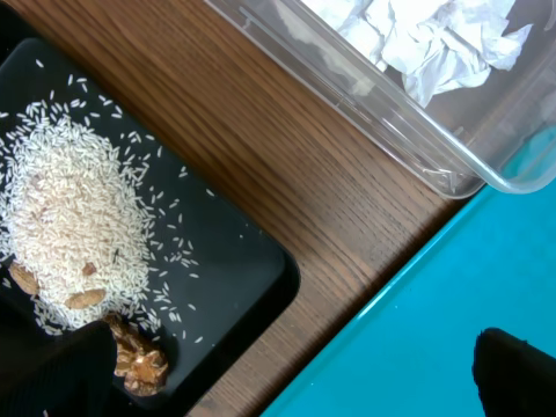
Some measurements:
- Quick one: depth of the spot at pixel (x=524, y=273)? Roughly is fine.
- 0.28 meters
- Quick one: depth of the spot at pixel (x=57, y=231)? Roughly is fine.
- 0.28 meters
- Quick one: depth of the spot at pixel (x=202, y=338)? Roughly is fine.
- 0.29 meters
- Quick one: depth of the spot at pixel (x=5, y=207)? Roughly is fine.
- 0.28 meters
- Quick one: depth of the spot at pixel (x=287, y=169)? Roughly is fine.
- 0.28 meters
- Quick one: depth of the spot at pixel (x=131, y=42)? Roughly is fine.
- 0.27 meters
